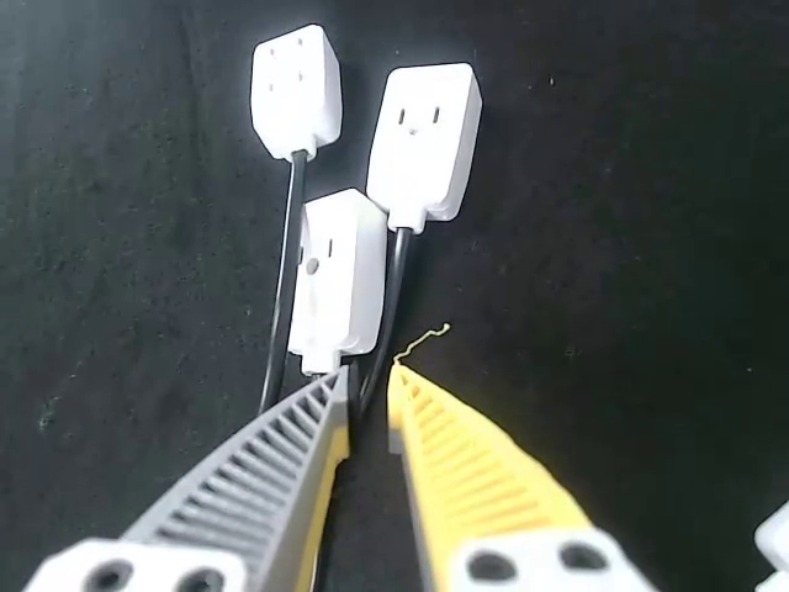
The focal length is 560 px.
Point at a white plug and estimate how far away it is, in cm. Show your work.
Pixel: (428, 120)
Endpoints: (408, 226), (437, 66)
Size in the image = √((437 − 408)² + (226 − 66)²) = 163 px
Real size ≈ 5.4 cm
Distance = focal length × real size / size in the image = 560 × 5.4 / 163 = 18.6 cm
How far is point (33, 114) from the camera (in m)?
0.272
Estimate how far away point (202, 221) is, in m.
0.217
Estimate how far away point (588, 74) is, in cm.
18.5
